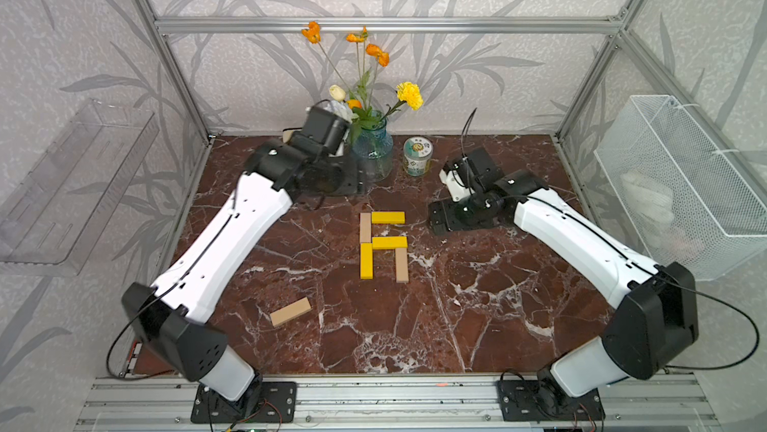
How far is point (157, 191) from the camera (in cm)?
101.7
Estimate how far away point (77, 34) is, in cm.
73.9
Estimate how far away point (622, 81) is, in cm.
100.3
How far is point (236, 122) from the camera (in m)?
1.243
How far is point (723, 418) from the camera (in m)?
0.729
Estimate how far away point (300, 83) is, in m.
1.128
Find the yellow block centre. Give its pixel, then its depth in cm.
(380, 242), 97.7 cm
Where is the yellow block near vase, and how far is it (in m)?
(376, 218), 1.032 m
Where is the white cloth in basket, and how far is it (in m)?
(653, 201), 0.776 m
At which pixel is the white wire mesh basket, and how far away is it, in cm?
(673, 194), 77.8 cm
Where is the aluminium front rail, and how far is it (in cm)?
(401, 401), 76.6 cm
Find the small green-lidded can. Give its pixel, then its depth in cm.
(417, 150), 107.9 cm
